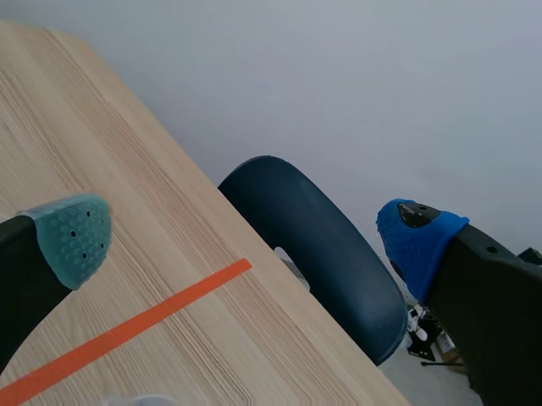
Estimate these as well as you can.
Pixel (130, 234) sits 44 cm from the camera.
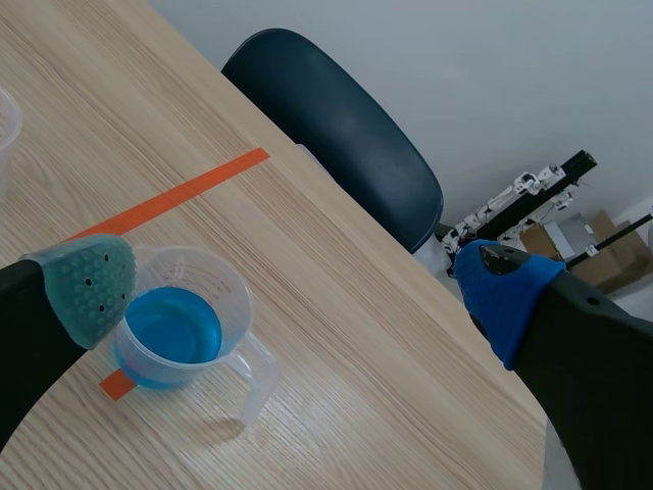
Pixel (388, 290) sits 53 cm from the camera.
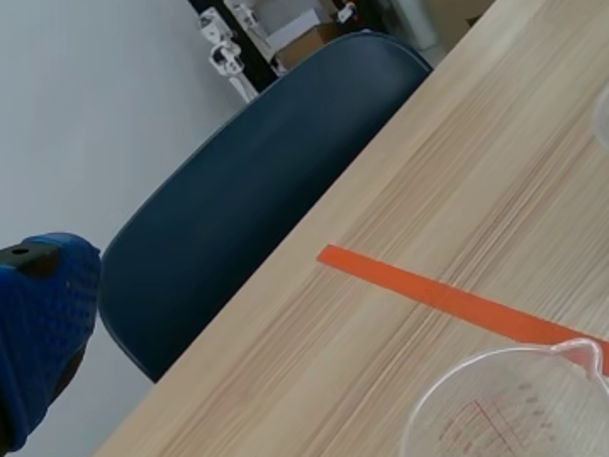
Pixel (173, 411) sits 55 cm from the camera.
